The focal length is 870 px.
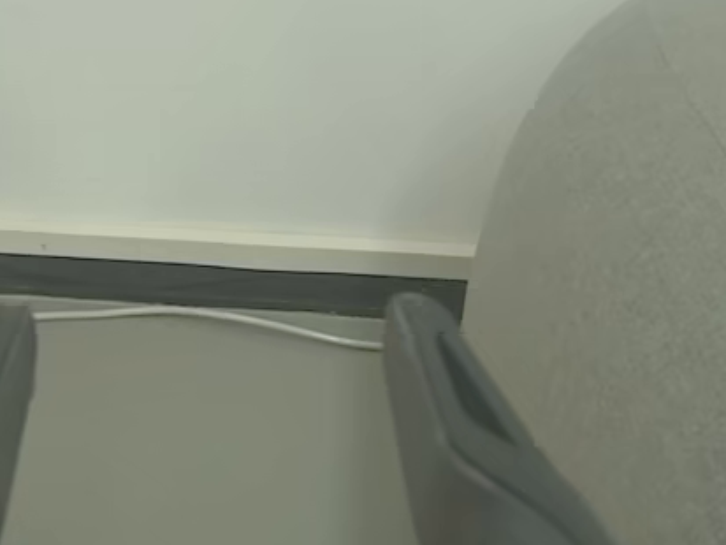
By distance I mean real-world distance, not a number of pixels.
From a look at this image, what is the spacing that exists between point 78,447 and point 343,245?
25.9cm

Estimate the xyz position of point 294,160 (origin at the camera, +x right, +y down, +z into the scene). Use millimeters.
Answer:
(-54, -84, 648)

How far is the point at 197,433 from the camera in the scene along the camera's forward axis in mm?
625

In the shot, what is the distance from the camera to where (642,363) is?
28.5 centimetres

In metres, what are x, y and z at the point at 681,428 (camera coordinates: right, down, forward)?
(0.085, 0.043, 0.258)

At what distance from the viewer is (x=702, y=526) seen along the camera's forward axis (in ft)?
0.777

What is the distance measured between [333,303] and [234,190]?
132mm

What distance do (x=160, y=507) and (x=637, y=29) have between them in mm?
407

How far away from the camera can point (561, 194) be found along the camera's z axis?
378mm

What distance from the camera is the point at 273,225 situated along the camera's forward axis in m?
0.690

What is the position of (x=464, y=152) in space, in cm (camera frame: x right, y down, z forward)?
(7.0, -8.8, 64.8)

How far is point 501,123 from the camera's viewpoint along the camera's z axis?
2.066 feet

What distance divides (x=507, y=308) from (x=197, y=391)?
31.8 centimetres

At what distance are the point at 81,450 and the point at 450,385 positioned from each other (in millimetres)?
562

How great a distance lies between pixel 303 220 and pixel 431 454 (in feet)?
1.973

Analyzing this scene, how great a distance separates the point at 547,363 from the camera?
0.350 metres

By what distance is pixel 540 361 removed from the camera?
14.05 inches

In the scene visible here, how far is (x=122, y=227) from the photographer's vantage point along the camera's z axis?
2.248 feet
